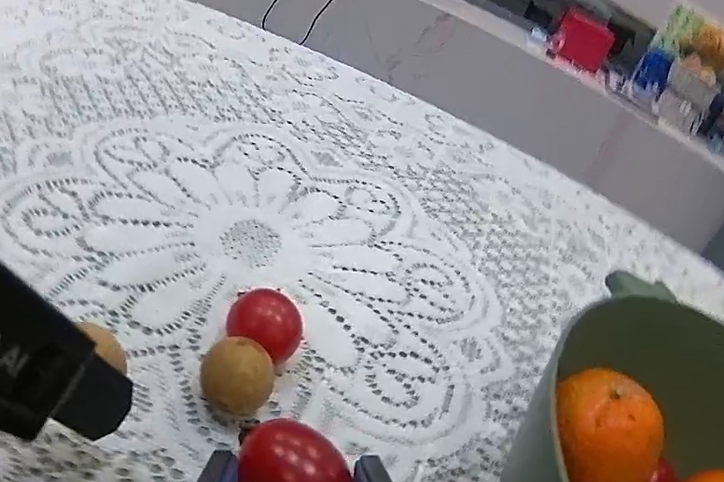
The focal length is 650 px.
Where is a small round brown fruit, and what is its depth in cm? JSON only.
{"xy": [237, 368], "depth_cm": 21.7}
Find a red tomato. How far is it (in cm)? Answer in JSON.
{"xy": [295, 477], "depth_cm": 14.3}
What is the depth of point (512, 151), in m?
0.514
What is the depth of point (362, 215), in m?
0.358
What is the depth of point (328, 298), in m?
0.294
